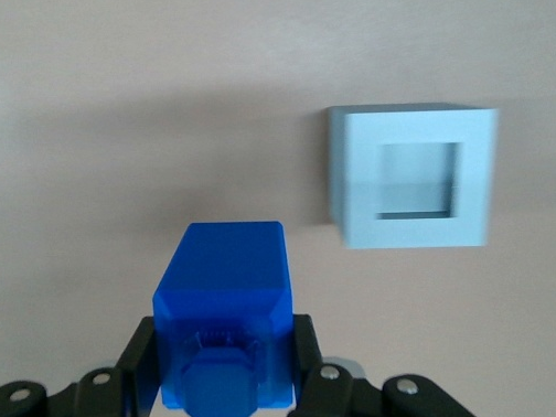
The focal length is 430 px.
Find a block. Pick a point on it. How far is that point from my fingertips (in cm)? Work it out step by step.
Where the fingertips would meet: at (229, 325), depth ≈ 15.5 cm
Block: at (223, 300), depth ≈ 13.7 cm
Ahead = object depth - fingertip depth = 13.7 - 15.5 = -1.8 cm
Right of the fingertips ≈ -0.1 cm
Down from the fingertips ≈ -1.4 cm
Total distance = sqrt(ahead^2 + right^2 + down^2) = sqrt((-1.8)^2 + (-0.1)^2 + (-1.4)^2) = 2.3 cm
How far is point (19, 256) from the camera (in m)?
0.38
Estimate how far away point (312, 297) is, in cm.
38.1
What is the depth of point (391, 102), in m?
0.34
